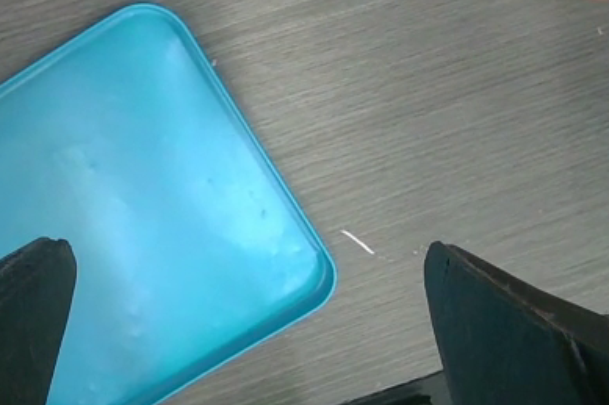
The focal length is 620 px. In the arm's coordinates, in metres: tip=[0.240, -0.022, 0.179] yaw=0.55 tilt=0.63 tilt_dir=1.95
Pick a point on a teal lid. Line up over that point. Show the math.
Teal lid: at (104, 188)
Spot straight below the gripper: (209, 128)
Offset right in the picture: about -0.052 m
Offset up in the picture: about -0.030 m
Picture right, in the arm's axes = (cos(yaw), sin(yaw)) = (cos(0.55), sin(0.55)) = (0.853, 0.523)
Picture up, in the arm's axes = (-sin(yaw), cos(yaw)) = (-0.523, 0.853)
Move = offset right * picture right + offset up * picture up = -0.052 * (0.853, 0.523) + (-0.030) * (-0.523, 0.853) = (-0.029, -0.053) m
Target = tip + move = (0.240, -0.022) + (-0.029, -0.053) = (0.211, -0.075) m
Distance to move = sqrt((-0.029)^2 + (-0.053)^2) = 0.060 m
Already lined up (within 0.02 m)? 0.060 >= 0.02, so no
